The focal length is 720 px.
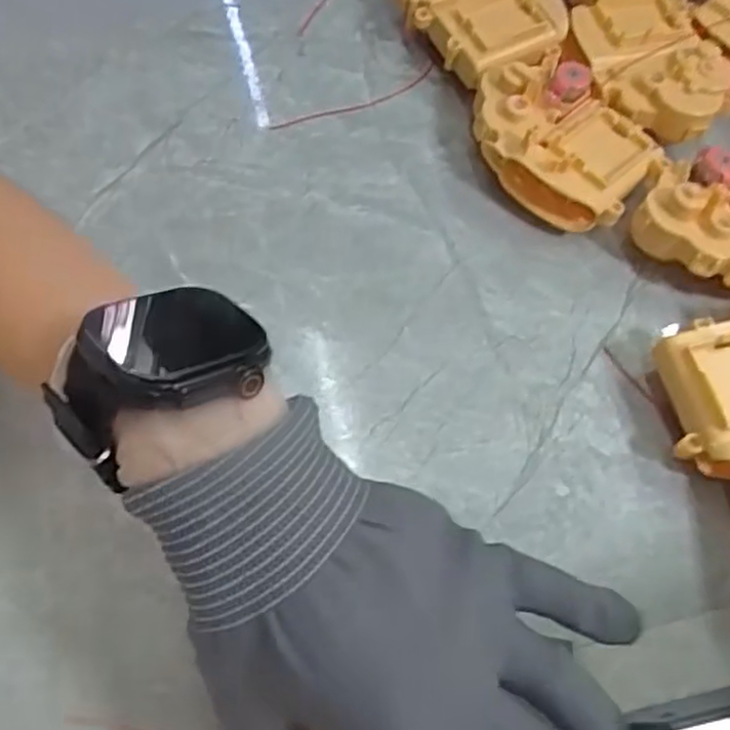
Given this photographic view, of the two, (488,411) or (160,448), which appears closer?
(160,448)

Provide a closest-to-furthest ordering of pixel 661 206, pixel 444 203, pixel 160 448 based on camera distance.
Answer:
pixel 160 448, pixel 661 206, pixel 444 203

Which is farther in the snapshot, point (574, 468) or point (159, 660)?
point (574, 468)

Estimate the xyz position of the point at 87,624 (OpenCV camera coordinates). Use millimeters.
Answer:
(-113, 106, 285)

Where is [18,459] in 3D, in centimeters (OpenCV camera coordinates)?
(-15.4, 4.2, 31.2)

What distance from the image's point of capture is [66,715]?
0.269 m

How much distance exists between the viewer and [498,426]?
329mm

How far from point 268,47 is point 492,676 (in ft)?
1.226

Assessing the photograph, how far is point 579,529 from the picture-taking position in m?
0.309

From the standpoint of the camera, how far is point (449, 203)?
0.387 metres

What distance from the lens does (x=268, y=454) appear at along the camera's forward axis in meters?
0.191

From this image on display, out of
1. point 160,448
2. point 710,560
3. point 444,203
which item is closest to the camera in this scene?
point 160,448

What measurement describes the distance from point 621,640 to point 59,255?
0.761ft

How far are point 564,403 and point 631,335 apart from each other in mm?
52

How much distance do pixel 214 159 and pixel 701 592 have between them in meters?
0.318

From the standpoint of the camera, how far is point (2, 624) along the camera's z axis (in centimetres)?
28.3

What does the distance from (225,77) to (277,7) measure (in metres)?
0.068

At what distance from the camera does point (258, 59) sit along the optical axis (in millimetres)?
428

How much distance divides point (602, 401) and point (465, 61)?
19.9 centimetres

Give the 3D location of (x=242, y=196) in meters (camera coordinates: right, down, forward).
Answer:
(-0.065, -0.089, 0.381)

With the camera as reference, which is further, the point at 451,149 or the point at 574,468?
the point at 451,149

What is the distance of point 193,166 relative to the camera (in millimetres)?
388

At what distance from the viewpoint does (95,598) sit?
0.947 ft
